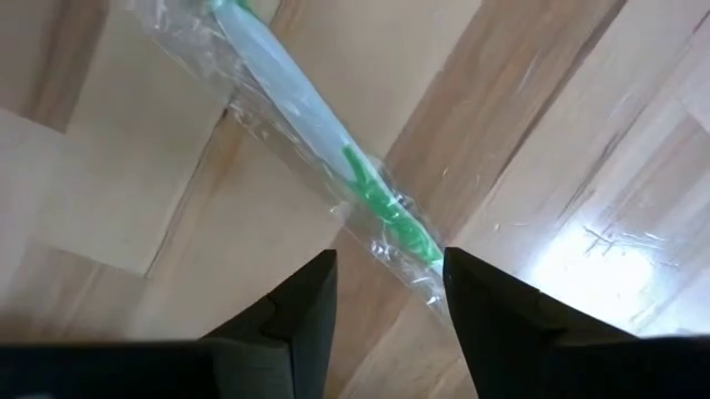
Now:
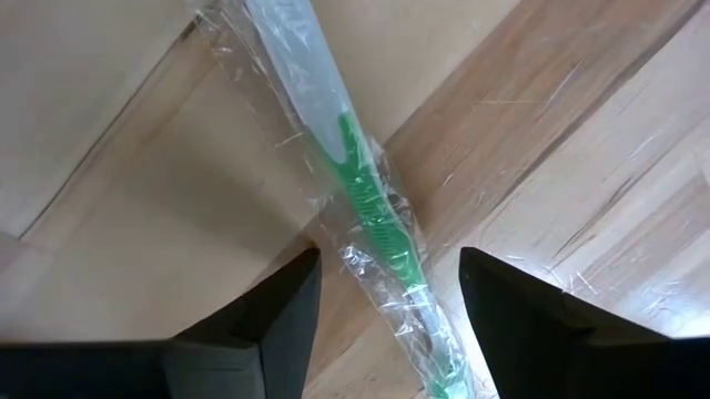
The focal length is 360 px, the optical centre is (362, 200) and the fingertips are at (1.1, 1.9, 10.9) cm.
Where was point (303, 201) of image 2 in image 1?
[332, 213]
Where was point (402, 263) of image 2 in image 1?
[420, 247]
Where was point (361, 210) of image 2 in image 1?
[376, 213]
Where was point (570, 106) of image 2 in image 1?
[541, 87]
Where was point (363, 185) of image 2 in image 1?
[373, 195]
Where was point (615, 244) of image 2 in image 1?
[618, 194]
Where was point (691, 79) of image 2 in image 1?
[654, 36]
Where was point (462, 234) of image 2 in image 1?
[469, 212]
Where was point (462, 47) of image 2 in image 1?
[430, 69]
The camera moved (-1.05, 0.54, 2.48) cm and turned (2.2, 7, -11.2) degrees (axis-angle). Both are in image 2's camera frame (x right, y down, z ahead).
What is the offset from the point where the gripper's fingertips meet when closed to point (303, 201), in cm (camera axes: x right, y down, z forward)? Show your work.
Same point in image 1: (332, 213)
Lens distortion: small
Without the rotation = (332, 213) rotated by (-2.2, -7, 11.2) degrees = (284, 217)
Shift in x = 284 - 303 = -19 px
Pixels from centre = 284 - 362 = -78 px
Depth = (focal length * move right - pixels from centre * move ahead) / shift = (360 * (-1.05) - (-78) * 2.48) / (-19) = (-378 - (-193.44)) / (-19) = -184.56 / (-19) = 9.7 cm
Right of the camera = (x - centre x) * depth / focal length = (303 - 362) * 9.7 / 360 = -1.6 cm
Down from the camera = (y - centre y) * depth / focal length = (201 - 200) * 9.7 / 360 = 0.0 cm
Offset = (right, down, depth) - fingertips = (-1.6, 0.0, 9.7) - (1.1, 1.9, 10.9) = (-2.7, -1.9, -1.2) cm
Between the fingers? no
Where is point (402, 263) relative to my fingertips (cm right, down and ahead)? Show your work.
Same point in image 1: (420, 247)
Lens distortion: small
Without the rotation = (420, 247) rotated by (-2.2, -7, 11.2) degrees = (365, 267)
Shift in x = 365 - 402 = -37 px
Pixels from centre = 365 - 362 = 3 px
Depth = (focal length * move right - pixels from centre * move ahead) / shift = (360 * (-1.05) - 3 * 2.48) / (-37) = (-378 - 7.44) / (-37) = -385.44 / (-37) = 10.4 cm
Right of the camera = (x - centre x) * depth / focal length = (402 - 362) * 10.4 / 360 = 1.2 cm
Down from the camera = (y - centre y) * depth / focal length = (263 - 200) * 10.4 / 360 = 1.8 cm
Offset = (right, down, depth) - fingertips = (1.2, 1.8, 10.4) - (1.1, 1.9, 10.9) = (0.1, -0.1, -0.5) cm
Between the fingers? yes
